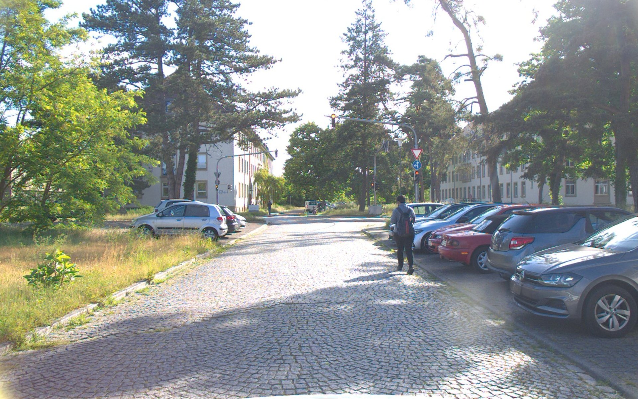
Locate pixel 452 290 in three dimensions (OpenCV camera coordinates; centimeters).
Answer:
(237, 165, 990)

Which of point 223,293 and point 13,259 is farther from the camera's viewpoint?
point 13,259

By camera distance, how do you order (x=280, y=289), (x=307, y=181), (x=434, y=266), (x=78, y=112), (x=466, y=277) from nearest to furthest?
(x=280, y=289) → (x=466, y=277) → (x=434, y=266) → (x=78, y=112) → (x=307, y=181)

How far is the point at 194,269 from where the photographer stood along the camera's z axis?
13011 mm

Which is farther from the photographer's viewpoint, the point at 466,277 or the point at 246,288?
the point at 466,277

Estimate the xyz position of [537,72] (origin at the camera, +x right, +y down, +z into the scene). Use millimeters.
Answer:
(9722, -5374, 24453)

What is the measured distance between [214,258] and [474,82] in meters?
27.0

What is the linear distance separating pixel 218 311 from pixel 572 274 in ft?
15.6

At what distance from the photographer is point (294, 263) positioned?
13239 mm

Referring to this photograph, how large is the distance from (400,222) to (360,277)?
2.01 metres

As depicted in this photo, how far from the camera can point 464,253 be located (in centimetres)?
1188

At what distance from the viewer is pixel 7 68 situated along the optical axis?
1971cm

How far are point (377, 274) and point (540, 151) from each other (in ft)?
42.8

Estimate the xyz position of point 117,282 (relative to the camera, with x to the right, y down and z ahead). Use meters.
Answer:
(-3.69, 1.47, 9.60)

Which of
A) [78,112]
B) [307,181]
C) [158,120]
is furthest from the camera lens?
[307,181]

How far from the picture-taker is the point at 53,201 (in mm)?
19543

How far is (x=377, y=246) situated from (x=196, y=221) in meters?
7.08

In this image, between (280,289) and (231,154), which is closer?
(280,289)

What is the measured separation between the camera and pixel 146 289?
10033 mm

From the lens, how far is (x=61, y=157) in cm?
1828

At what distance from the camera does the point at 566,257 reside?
681 cm

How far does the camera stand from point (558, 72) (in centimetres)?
2354

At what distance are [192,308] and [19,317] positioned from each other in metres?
2.23
